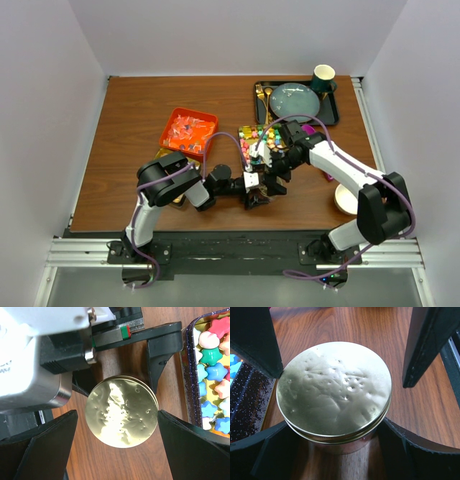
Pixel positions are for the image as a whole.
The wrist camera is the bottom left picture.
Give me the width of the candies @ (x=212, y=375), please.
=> Looks like 0.9 inches.
